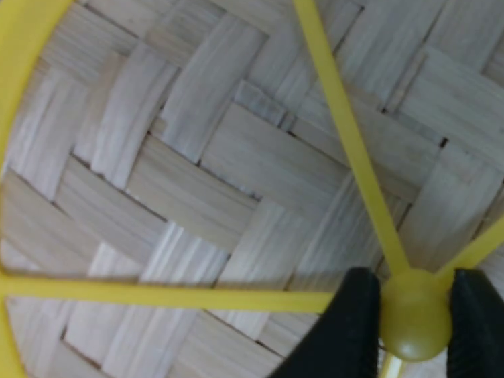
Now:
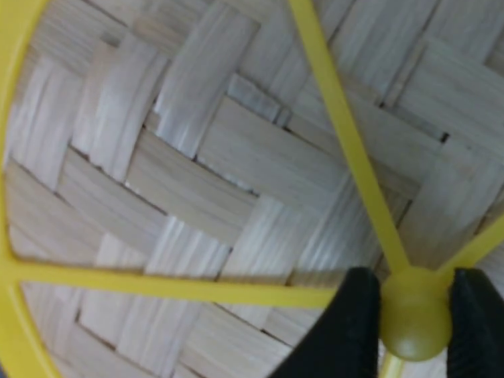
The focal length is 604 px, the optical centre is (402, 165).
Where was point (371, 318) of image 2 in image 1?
on the gripper
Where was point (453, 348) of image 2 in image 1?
on the gripper
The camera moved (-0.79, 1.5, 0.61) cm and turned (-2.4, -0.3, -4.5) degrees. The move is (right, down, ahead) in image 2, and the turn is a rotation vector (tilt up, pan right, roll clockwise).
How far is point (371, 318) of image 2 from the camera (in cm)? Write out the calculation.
Match in image 1: it moves with the camera, so can't triangulate
Estimated depth: about 9.9 cm
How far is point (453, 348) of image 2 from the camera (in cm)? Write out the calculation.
Match in image 1: it moves with the camera, so can't triangulate
Estimated depth: about 10.9 cm
